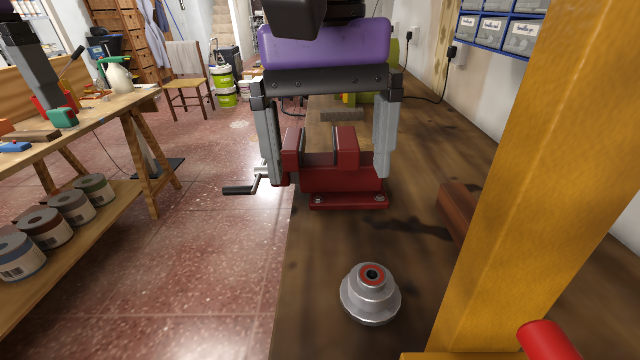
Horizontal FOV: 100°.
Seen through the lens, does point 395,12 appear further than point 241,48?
No

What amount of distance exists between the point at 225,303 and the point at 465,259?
4.665 feet

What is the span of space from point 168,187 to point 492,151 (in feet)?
7.622

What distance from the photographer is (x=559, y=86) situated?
11.3cm

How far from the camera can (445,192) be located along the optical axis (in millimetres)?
520

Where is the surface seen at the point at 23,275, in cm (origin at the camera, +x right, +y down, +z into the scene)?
(-137.5, 44.3, 125.0)

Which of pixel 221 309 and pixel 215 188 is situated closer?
pixel 221 309

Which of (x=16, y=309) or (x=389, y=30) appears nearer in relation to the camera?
(x=389, y=30)

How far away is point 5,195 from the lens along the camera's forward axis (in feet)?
7.411

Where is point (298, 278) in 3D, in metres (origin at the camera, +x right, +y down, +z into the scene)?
(-0.035, 0.159, 0.436)

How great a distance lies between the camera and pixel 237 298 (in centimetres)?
138.3

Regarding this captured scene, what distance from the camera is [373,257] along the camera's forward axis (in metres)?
0.466

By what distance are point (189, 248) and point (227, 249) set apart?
244 millimetres

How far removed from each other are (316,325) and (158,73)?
606.0 cm

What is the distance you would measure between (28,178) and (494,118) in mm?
3623

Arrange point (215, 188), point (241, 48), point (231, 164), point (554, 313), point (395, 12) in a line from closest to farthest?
1. point (554, 313)
2. point (395, 12)
3. point (215, 188)
4. point (231, 164)
5. point (241, 48)

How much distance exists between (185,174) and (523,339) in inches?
105.52

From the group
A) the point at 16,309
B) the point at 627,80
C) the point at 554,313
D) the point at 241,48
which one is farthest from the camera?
the point at 241,48

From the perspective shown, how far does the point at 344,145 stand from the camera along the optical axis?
51.9 centimetres

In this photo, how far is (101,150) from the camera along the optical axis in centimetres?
292.6

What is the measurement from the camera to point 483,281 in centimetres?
17.7

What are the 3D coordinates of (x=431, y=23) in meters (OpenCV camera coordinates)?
(0.537, -0.754, 1.300)

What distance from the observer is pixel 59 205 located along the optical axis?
1.455m
